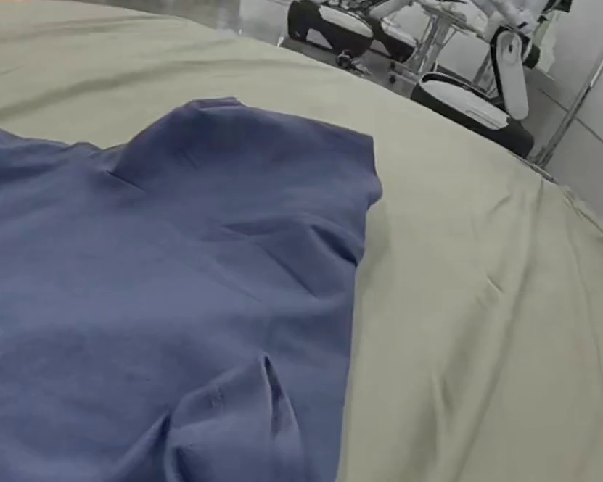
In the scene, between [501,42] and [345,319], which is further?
[501,42]

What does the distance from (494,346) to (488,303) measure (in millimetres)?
42

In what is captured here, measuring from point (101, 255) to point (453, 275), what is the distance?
22.6 centimetres

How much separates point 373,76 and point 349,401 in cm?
349.4

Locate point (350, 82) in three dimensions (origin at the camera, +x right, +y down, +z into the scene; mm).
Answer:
(83, -253, 642)

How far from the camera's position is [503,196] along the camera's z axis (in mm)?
492

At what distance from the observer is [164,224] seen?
18.1 centimetres

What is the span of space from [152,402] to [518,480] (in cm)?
17.8

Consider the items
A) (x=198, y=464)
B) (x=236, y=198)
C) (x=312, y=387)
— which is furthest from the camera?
(x=236, y=198)

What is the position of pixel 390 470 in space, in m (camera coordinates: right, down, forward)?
(0.039, 0.088, 0.145)

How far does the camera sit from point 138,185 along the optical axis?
19.8 cm

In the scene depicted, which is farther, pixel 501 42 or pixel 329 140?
pixel 501 42

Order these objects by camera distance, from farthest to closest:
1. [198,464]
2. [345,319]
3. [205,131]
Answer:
[205,131], [345,319], [198,464]

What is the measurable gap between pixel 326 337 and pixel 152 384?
0.073 meters

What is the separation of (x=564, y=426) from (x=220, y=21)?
4234mm

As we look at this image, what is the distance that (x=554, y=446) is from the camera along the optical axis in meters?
0.195

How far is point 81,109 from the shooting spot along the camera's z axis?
28.8 cm

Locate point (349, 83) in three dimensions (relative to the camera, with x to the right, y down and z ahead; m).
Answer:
(0.081, -0.248, 0.634)

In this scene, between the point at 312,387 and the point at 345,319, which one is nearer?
the point at 312,387

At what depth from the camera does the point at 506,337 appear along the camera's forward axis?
0.253m

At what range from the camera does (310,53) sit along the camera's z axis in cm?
325.5

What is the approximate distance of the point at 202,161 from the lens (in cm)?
23.5

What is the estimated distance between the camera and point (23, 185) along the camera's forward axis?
6.83 inches
